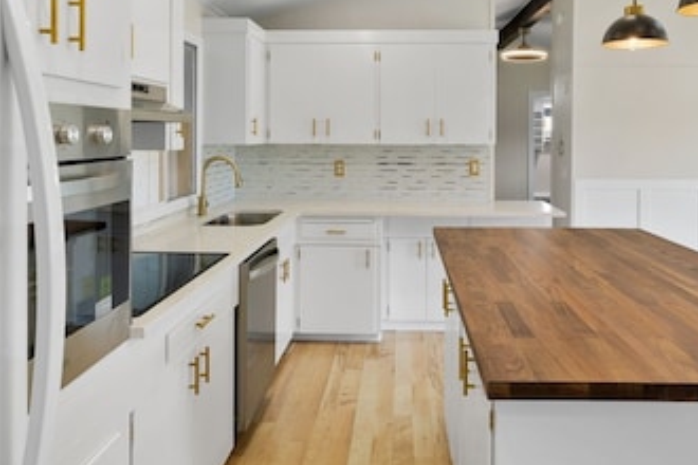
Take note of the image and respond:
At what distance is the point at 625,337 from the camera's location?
1399 mm

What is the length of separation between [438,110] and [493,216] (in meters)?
0.87

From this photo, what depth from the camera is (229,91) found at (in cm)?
415

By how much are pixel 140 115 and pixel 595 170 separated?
446cm

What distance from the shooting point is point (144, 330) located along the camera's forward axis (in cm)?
171

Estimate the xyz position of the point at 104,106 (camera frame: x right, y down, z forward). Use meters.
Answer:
(-0.56, -0.30, 1.50)

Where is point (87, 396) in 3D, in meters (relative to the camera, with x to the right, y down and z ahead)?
(-0.54, 0.33, 1.44)

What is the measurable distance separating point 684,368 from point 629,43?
181 centimetres

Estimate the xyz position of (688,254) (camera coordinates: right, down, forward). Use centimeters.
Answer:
(136, 9, 239)

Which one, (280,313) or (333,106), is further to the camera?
(333,106)

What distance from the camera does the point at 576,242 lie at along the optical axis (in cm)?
271

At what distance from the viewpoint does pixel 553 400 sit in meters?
1.23

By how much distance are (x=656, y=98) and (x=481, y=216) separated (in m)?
2.32

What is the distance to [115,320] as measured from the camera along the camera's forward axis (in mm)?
1562

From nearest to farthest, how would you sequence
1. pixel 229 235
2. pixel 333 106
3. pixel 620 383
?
1. pixel 620 383
2. pixel 229 235
3. pixel 333 106

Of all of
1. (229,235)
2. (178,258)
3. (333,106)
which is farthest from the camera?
(333,106)

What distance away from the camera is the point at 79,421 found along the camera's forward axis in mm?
1405

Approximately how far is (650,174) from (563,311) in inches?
168

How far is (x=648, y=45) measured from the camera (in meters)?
2.52

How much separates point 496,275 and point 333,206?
250 cm

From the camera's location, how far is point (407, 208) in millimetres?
4341

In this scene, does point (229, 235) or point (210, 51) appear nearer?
point (229, 235)

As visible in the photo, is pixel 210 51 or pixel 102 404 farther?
pixel 210 51
